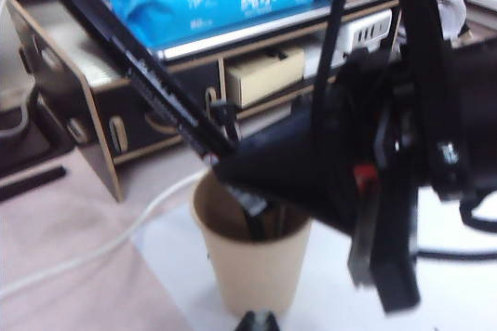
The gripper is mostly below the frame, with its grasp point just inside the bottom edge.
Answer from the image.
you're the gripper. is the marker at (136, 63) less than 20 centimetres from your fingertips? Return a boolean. true
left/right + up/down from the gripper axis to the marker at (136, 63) left 6.6 centimetres, up 2.4 centimetres
